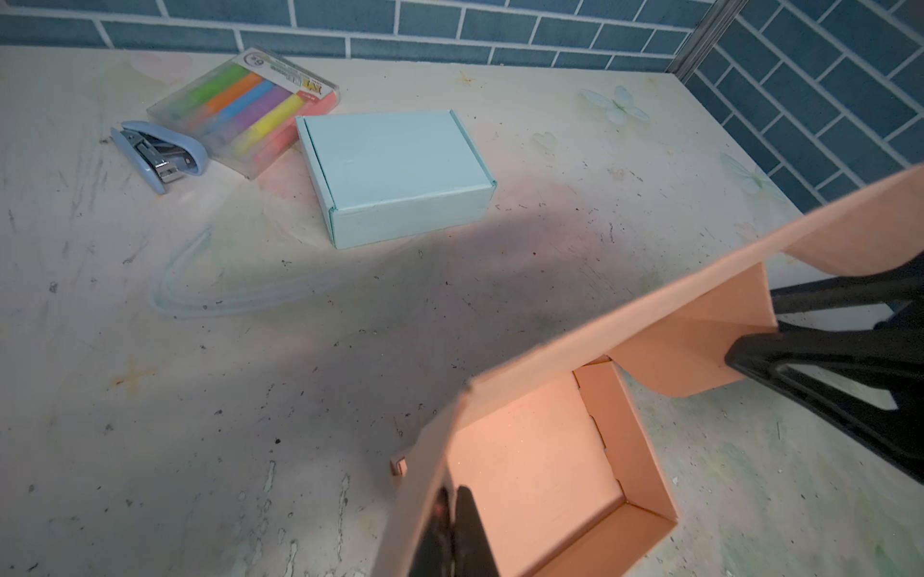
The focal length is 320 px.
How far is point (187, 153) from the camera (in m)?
0.267
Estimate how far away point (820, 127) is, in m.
0.518
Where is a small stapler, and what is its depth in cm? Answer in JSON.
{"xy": [168, 155], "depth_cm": 26.4}
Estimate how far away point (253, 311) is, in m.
0.244
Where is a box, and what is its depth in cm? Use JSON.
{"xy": [402, 179], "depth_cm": 27.7}
